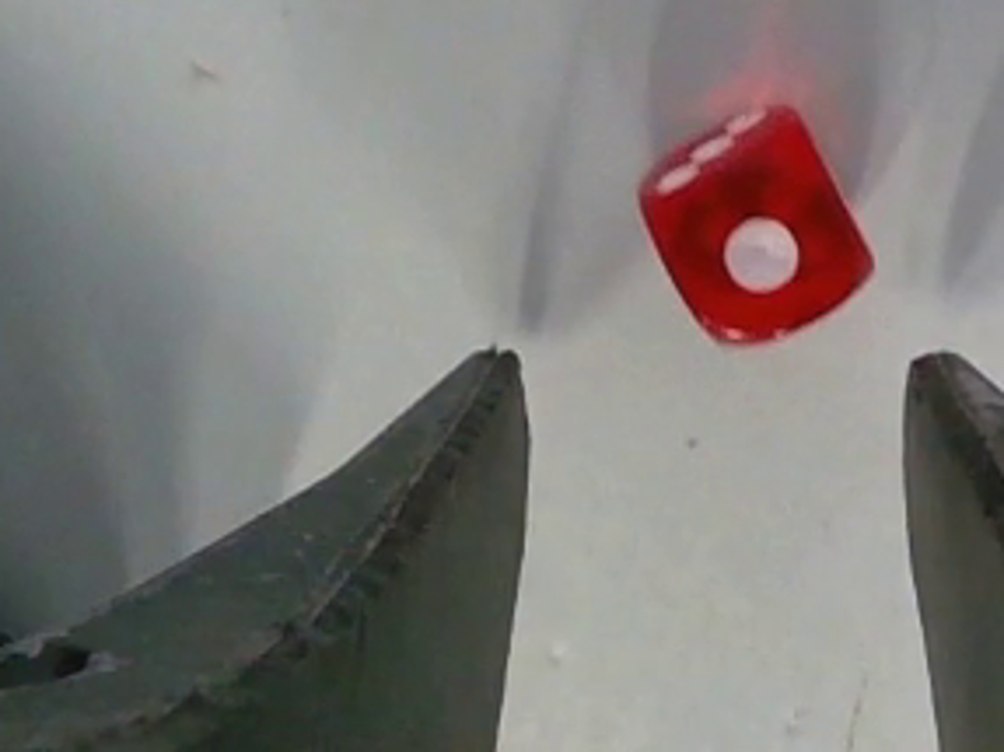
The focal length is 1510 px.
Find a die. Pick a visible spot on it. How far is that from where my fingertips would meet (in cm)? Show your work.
Where the fingertips would meet: at (708, 382), depth ≈ 14.9 cm
Die: at (750, 218), depth ≈ 13.6 cm
Forward = object depth − fingertip depth = 13.6 − 14.9 = -1.3 cm
Right of the fingertips ≈ 0.4 cm
Down from the fingertips ≈ -1.6 cm
Total distance = √(forward² + right² + down²) = √((-1.3)² + 0.4² + (-1.6)²) = 2.1 cm
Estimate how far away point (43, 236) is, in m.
0.151
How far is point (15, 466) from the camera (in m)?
0.158
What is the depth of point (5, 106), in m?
0.148
